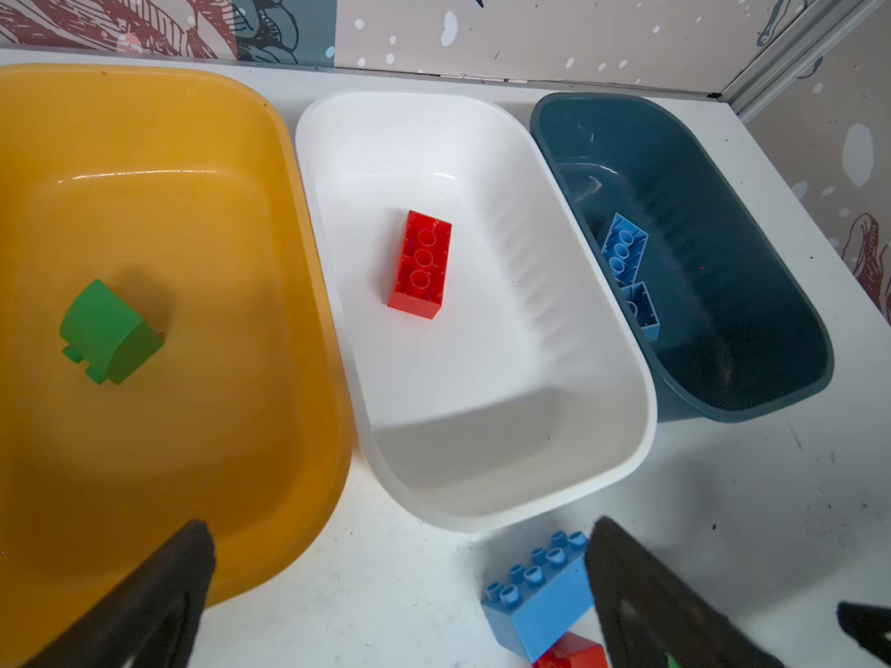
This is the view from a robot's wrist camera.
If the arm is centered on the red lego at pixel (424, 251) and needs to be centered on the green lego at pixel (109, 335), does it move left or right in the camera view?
Left.

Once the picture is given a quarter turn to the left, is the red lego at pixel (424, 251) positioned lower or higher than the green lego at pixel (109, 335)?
Higher.

